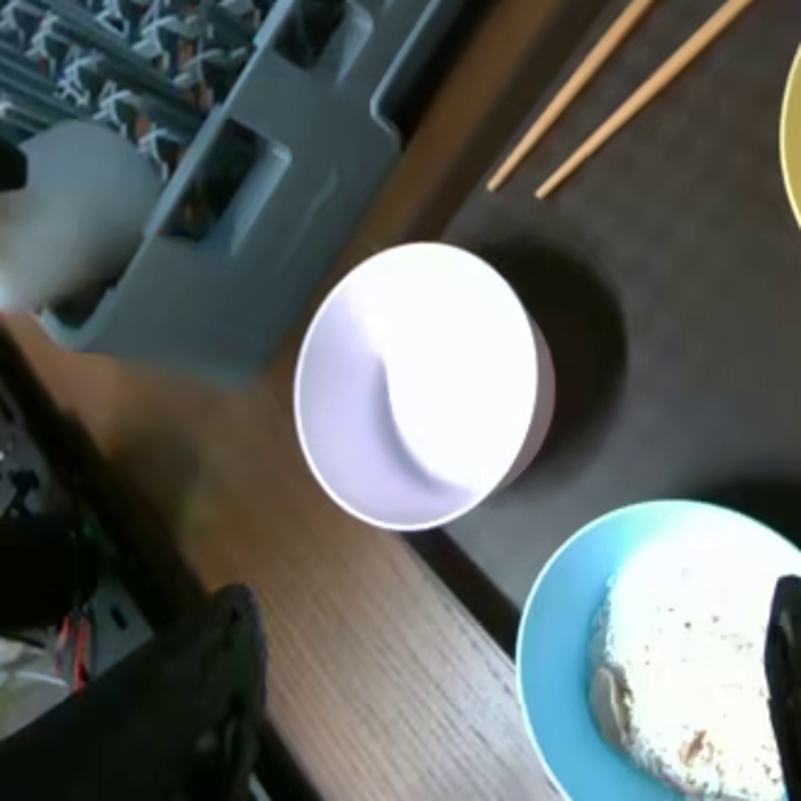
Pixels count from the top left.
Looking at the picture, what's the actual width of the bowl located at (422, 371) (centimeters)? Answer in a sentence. A gripper closing on the bowl located at (422, 371) needs an opening of about 11.5 centimeters.
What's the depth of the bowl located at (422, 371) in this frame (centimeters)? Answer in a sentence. Measured from the camera, the bowl located at (422, 371) is 37.2 centimeters away.
